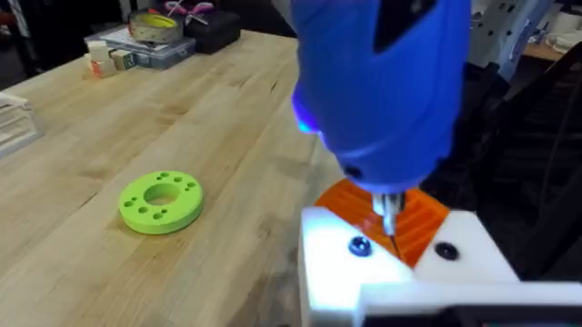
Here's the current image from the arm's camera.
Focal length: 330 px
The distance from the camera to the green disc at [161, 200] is 38.5 cm.
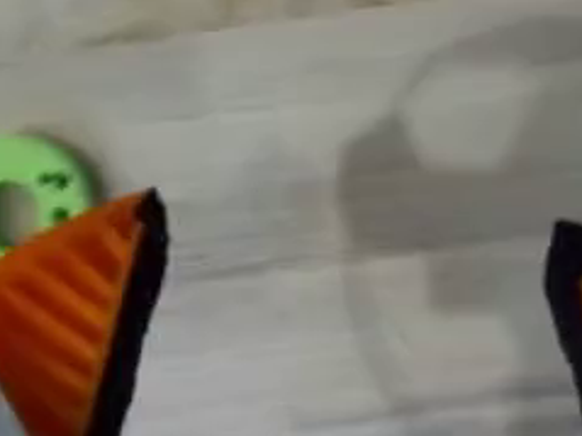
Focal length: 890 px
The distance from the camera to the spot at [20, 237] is 50.9 cm.
